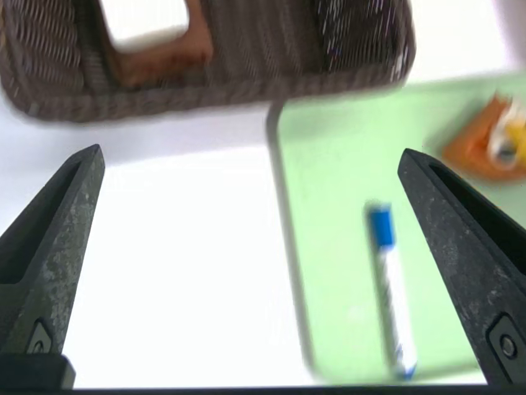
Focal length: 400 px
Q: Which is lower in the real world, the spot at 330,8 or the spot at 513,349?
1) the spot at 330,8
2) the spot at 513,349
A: 1
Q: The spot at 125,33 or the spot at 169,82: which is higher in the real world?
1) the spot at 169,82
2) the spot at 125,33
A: 2
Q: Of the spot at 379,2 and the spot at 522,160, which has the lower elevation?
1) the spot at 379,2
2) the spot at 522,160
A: 2
